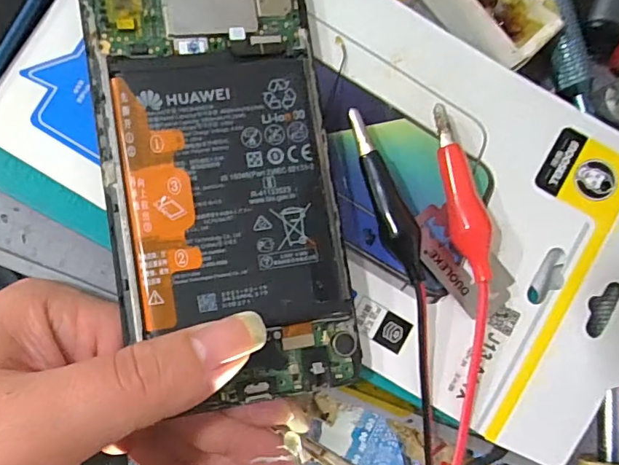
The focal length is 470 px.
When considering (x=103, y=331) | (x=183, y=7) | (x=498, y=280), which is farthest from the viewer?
(x=498, y=280)

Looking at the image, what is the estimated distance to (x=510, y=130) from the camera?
7.46 inches

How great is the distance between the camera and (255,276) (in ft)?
0.468

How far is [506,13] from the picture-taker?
0.650ft

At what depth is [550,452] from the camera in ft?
0.571

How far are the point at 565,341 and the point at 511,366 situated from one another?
0.022m

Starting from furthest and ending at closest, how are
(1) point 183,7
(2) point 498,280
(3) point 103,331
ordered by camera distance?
(2) point 498,280
(1) point 183,7
(3) point 103,331

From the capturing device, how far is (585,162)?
0.191 meters

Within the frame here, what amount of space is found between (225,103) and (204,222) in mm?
38

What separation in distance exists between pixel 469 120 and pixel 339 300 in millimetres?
86

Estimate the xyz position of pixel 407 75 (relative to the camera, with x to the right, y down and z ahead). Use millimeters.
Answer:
(33, -55, 184)

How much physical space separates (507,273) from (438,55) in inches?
3.22

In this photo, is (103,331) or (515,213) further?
(515,213)

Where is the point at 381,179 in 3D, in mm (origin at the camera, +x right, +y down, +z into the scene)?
(22, -16, 163)

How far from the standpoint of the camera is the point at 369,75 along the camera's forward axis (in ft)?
0.593

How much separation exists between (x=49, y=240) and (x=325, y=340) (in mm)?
99

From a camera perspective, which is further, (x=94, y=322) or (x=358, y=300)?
(x=358, y=300)

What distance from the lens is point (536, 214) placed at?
0.186 m

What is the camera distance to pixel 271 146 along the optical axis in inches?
5.96

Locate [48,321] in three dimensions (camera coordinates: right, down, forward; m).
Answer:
(-0.077, 0.026, 0.127)

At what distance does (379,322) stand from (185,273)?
7.0cm

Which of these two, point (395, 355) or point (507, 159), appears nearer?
point (395, 355)

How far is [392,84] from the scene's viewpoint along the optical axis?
0.182 meters
